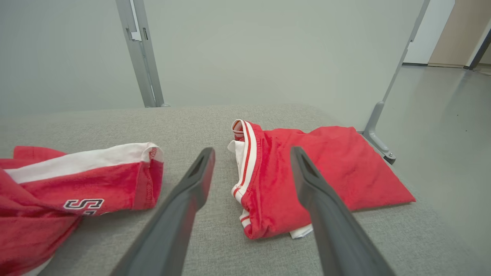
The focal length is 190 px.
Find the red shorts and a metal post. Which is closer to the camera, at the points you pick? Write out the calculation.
Red shorts: pixel (77, 191), depth ≈ 16.7 cm
Metal post: pixel (140, 53), depth ≈ 62.4 cm
Compare the depths: 16.7 < 62.4
Closer to the camera: red shorts
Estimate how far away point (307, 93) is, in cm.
78.8
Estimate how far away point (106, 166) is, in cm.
18.1
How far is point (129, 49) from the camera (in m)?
0.61
